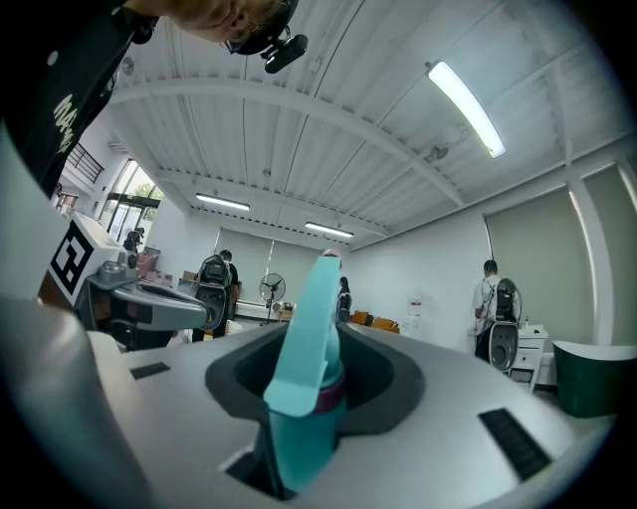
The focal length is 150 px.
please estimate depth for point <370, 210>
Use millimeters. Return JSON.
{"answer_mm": 2930}
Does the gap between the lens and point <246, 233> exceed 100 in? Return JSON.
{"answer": true}
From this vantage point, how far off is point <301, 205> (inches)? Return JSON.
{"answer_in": 113.3}
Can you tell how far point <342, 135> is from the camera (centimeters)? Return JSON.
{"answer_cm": 146.5}
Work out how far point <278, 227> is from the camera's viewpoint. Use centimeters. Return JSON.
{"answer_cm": 455.5}
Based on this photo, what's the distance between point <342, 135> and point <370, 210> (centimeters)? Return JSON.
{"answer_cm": 172.9}
